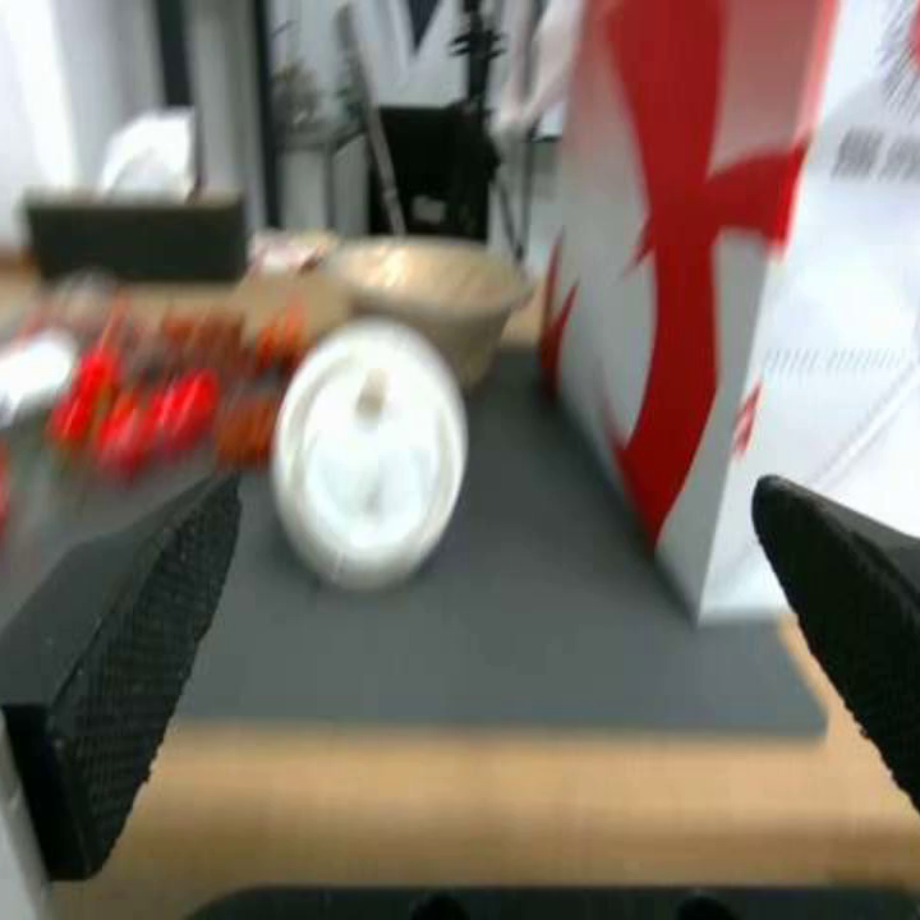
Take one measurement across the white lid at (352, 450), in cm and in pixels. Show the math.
Real size ≈ 9.1 cm
Edge pixels: (275, 431), (462, 478)
Size in the image = sqrt((462 - 275)^2 + (478 - 431)^2) = 193 px
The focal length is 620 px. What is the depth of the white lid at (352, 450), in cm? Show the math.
Depth = focal length * real size / size in the image = 620 * 9.1 / 193 = 29.2 cm
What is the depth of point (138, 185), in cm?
72.5
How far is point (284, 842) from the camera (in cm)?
21.5
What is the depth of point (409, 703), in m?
0.248
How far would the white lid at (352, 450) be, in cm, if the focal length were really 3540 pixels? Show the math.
Depth = focal length * real size / size in the image = 3540 * 9.1 / 193 = 166.9 cm
